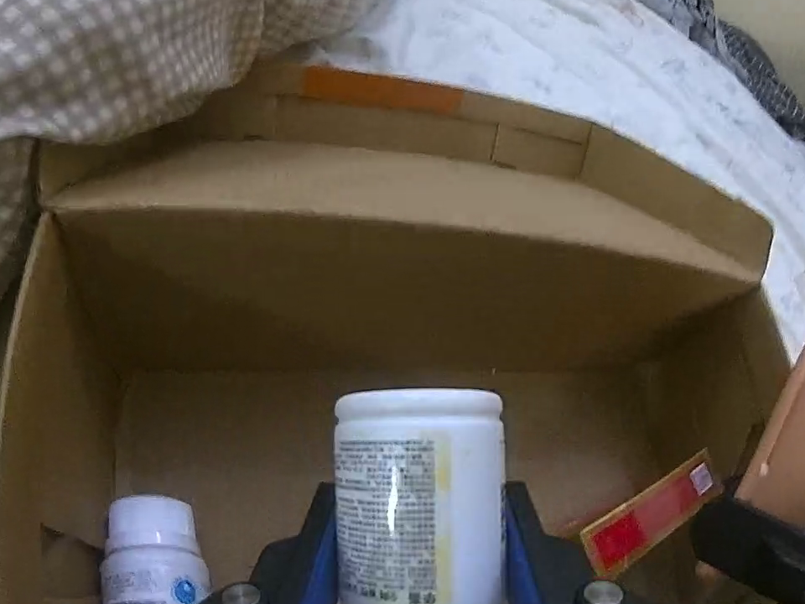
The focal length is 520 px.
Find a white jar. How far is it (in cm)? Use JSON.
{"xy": [417, 528], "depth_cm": 8.9}
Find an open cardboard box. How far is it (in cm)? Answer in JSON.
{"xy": [403, 240], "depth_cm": 15.1}
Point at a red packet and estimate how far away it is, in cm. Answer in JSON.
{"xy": [651, 515], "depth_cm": 18.2}
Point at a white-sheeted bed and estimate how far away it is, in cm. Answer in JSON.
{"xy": [630, 49], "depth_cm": 53.4}
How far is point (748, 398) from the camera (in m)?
0.209
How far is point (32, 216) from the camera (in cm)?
11.5
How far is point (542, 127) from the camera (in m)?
0.317
